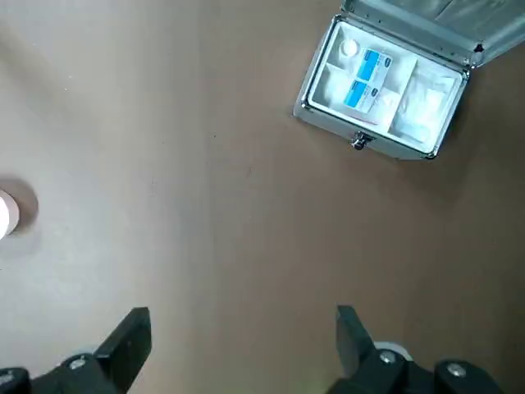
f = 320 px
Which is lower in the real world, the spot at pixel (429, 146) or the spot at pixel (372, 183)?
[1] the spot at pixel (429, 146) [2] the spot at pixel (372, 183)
2
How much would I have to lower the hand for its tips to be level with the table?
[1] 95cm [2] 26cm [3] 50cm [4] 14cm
3
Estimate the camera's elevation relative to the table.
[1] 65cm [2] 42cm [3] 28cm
1
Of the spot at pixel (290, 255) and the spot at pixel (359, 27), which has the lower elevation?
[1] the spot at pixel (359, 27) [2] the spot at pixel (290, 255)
2
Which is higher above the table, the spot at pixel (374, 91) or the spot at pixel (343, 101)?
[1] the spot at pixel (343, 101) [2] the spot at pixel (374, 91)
2
